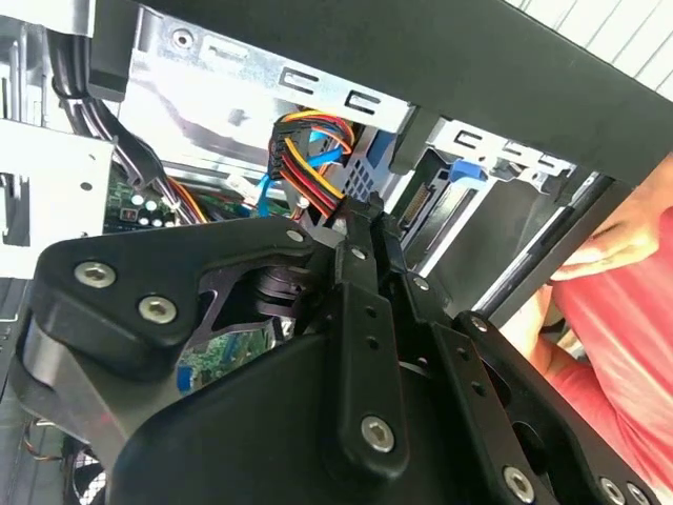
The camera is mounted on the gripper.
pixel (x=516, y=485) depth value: 2.6 in
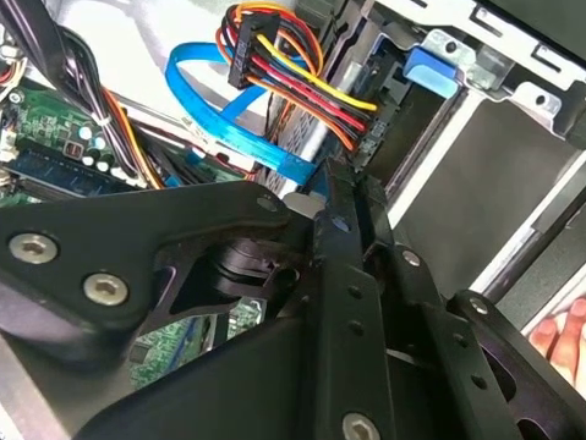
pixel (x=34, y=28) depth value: 6.9 in
